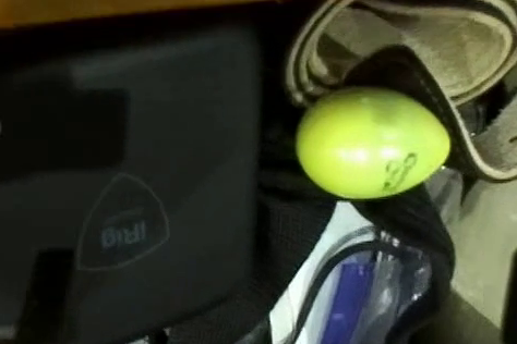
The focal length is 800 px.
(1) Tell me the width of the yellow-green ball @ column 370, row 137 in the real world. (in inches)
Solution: Roughly 1.4 in.
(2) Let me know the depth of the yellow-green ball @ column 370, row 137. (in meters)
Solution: Roughly 0.251 m.
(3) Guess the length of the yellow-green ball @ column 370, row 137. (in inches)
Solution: Roughly 2.0 in.
